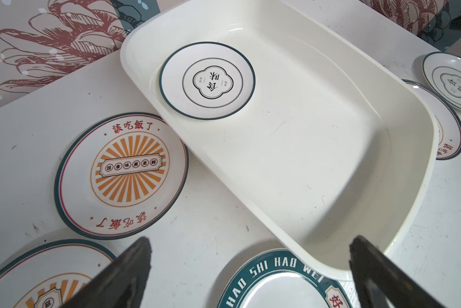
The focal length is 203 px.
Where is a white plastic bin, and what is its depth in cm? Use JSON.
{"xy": [306, 147], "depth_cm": 36.5}
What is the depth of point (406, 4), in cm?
59.9
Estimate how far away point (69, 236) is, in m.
0.270
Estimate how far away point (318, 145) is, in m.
0.369
